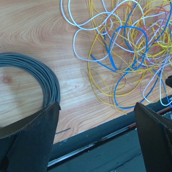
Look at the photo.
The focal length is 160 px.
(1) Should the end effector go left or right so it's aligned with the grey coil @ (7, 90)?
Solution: Hmm, left.
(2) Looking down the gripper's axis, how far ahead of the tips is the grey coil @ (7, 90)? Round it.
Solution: Approximately 0.05 metres.
